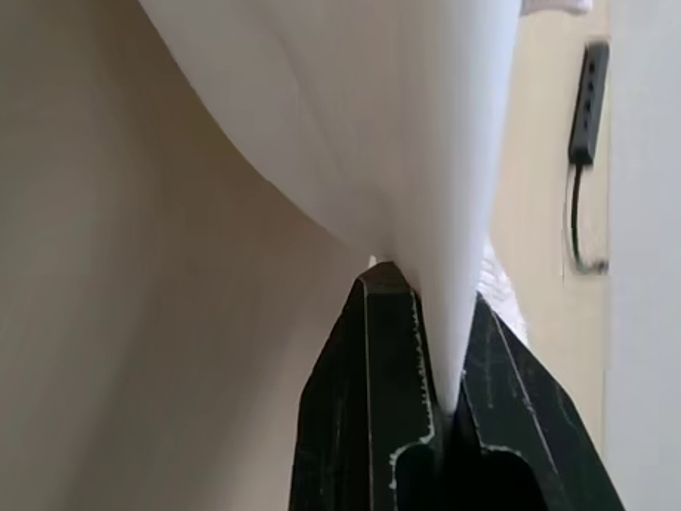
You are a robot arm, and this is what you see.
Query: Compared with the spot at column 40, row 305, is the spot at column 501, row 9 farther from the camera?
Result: no
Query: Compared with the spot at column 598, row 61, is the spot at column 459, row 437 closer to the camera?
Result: yes
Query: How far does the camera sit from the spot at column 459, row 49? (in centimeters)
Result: 7.4
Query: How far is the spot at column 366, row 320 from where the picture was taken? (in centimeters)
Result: 6.9
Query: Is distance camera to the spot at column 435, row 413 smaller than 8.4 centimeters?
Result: yes
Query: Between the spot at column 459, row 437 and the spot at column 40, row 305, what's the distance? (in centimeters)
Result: 7.0
